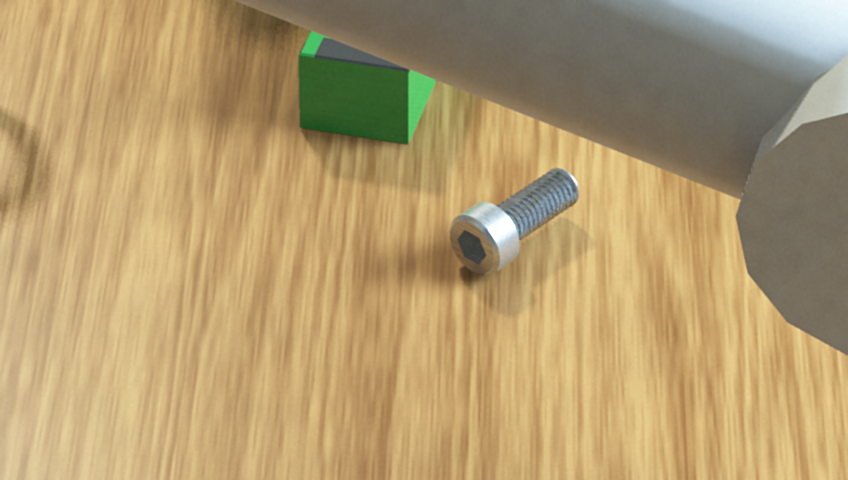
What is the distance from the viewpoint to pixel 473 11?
980 millimetres

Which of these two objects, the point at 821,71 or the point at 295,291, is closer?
the point at 821,71

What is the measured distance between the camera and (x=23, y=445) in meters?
1.26

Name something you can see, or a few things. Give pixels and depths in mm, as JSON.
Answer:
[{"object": "bolt", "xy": [510, 221], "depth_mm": 1332}]

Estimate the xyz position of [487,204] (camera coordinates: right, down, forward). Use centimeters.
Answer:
(2.3, -1.3, 133.5)

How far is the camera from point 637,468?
1.26 metres

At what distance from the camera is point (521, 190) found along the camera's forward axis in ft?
4.44

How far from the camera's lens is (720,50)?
98.0cm

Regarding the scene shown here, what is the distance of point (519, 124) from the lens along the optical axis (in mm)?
1417

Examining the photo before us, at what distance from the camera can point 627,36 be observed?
3.211ft

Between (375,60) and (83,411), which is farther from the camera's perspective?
(375,60)

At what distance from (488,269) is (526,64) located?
353 millimetres

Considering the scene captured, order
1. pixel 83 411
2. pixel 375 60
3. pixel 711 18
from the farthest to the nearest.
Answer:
pixel 375 60 > pixel 83 411 > pixel 711 18

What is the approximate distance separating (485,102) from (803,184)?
46.2 centimetres

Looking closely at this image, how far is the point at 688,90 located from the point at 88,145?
0.47 metres

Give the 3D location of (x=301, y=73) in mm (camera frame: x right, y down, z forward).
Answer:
(-47, -64, 1397)

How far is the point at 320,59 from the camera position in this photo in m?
1.39

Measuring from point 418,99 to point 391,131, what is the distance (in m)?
0.02
